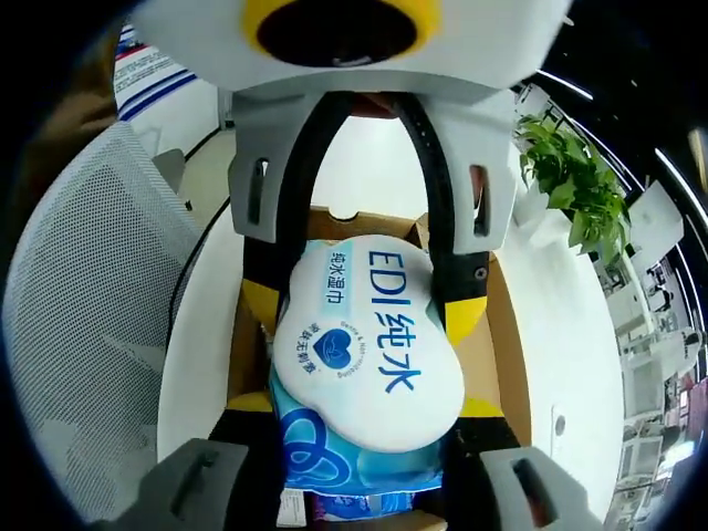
Looking at this photo, is the open shoe box located at 502,343 or point 345,351 farther from where the picture was taken?
Answer:
The open shoe box located at 502,343.
Estimate how far from the lens point 522,201 is.
Answer:
469 millimeters.
Distance, the open shoe box located at 502,343 to point 216,154?
Answer:
2211 millimeters.
How far does point 216,154 lie from the point of view of this shot?
Answer:
1451 millimeters.
How far is point 460,172 from where the picture was taken?
Answer:
62 millimeters.
